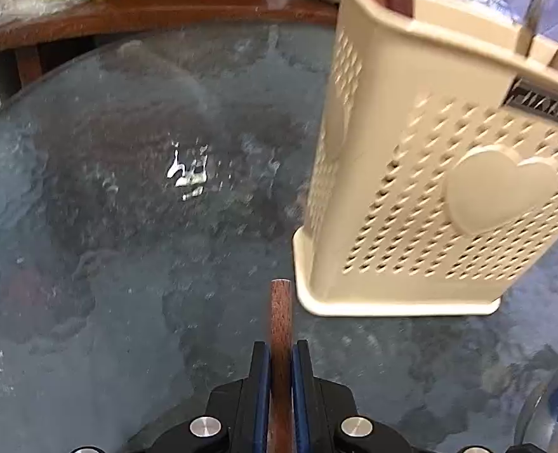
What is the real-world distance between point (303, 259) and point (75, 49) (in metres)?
0.678

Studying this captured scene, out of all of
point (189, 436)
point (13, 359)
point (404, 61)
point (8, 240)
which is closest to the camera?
point (189, 436)

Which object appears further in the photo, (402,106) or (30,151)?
(30,151)

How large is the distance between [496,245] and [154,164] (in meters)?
0.235

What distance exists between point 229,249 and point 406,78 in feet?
0.514

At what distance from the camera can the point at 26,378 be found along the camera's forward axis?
0.521 ft

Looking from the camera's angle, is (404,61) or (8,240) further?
(8,240)

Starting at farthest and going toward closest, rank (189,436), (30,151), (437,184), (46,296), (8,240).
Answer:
(30,151)
(8,240)
(46,296)
(437,184)
(189,436)

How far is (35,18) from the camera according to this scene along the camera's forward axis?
1.713ft

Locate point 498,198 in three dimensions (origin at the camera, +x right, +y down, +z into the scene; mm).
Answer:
(91, -13, 143)

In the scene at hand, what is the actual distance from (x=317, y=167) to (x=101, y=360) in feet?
0.480

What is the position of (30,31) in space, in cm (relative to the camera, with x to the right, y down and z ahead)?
(-42.7, -34.5, 51.0)

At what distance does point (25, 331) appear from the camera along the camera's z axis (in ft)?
0.578

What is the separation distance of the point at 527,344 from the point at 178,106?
34.3cm

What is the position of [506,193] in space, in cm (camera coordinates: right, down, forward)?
(9.4, -1.5, 14.1)

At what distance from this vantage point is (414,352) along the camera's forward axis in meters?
0.201

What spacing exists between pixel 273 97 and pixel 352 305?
0.241m

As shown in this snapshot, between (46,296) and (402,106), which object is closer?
(402,106)

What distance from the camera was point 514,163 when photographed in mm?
128

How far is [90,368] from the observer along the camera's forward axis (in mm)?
171

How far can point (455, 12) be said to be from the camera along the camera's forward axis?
14.9cm

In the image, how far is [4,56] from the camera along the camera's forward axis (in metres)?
0.582

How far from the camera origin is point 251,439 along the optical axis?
7.4 centimetres
